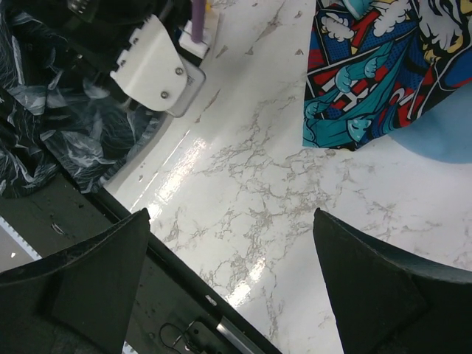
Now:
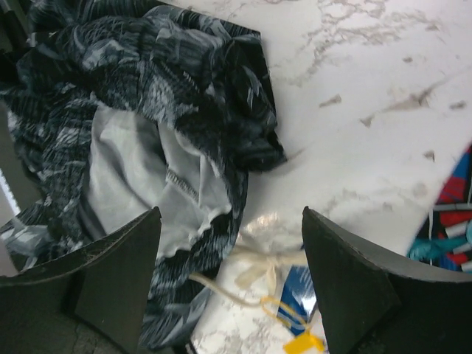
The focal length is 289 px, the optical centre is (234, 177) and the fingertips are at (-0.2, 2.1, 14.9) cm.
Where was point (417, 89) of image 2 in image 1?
[270, 18]
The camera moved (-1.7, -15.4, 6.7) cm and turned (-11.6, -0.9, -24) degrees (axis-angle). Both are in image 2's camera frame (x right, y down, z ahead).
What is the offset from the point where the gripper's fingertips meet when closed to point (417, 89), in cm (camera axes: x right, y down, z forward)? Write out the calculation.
Same point in image 1: (270, 18)
Lens distortion: small
Corrected for the turn = (270, 18) rotated by (11.6, 0.9, 24) degrees = (364, -32)
Shift in y = -32 - 89 = -121 px
Pixels from centre = -32 - 177 = -209 px
Depth = (focal length · move down - pixels from centre · move ahead) / shift = (289 · (-15.4) - (-209) · 6.7) / (-121) = (-4450.6 - (-1400.3)) / (-121) = -3050.3 / (-121) = 25.2 cm
Right of the camera ≈ 16.1 cm
Down from the camera ≈ -7.8 cm
Offset = (right, down, depth) - fingertips = (16.1, -7.8, 25.2) - (-0.2, 2.1, 14.9) = (16.3, -9.9, 10.3) cm
Between the fingers? no
